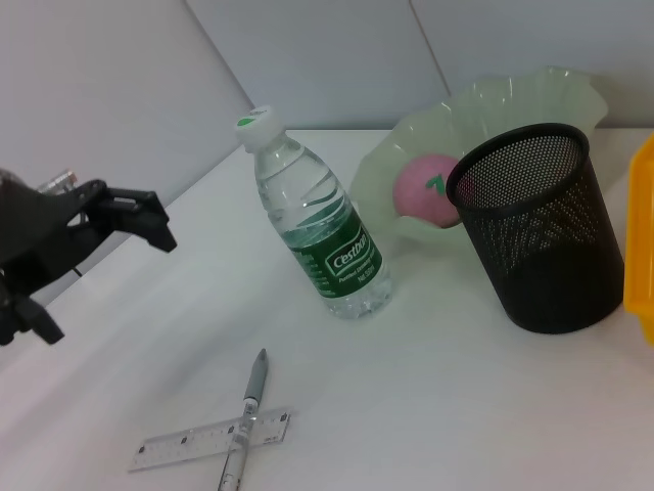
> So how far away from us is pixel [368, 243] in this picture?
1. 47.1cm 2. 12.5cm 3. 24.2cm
1
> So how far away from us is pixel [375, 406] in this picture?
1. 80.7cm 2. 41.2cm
2
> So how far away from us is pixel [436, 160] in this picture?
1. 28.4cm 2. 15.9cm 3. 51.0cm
3
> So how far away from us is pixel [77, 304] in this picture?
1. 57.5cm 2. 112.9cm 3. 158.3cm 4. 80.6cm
4
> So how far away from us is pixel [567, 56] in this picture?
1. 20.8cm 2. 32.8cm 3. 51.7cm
3
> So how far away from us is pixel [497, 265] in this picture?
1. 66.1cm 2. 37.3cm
2
